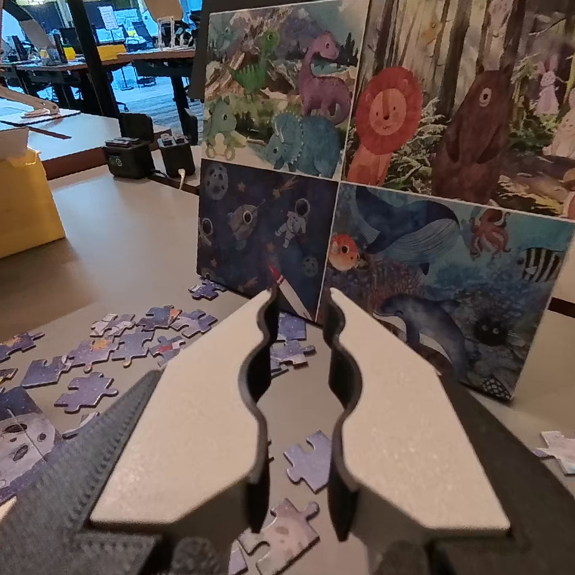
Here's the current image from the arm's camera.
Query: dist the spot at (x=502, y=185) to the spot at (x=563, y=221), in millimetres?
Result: approx 37 millimetres
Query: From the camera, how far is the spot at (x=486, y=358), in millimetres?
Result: Looks like 249 millimetres.
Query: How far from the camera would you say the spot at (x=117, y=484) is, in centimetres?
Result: 6.8 centimetres from the camera.
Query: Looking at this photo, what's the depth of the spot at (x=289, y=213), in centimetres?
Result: Roughly 33.5 centimetres from the viewpoint.
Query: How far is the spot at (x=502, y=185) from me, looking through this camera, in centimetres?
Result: The depth is 23.4 centimetres.
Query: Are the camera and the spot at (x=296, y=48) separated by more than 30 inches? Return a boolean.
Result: false
